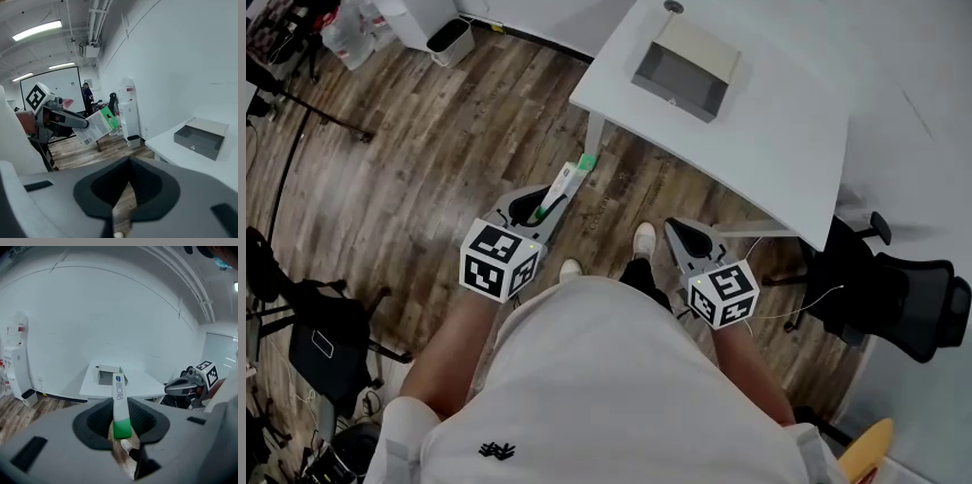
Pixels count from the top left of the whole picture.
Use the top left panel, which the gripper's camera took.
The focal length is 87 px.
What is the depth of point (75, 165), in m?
1.231
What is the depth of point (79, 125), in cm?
21.7
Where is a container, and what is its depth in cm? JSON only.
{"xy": [200, 138], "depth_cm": 40.0}
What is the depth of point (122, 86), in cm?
152.5
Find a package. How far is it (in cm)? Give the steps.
Position in the image: (96, 125)
Edges: (88, 116), (102, 137)
Apparent size = sqrt((102 - 88)**2 + (137 - 116)**2) = 25 px
Physical size ~ 7.2 cm
Depth = focal length * physical size / apparent size = 87 * 7.2 / 25 = 25.1 cm
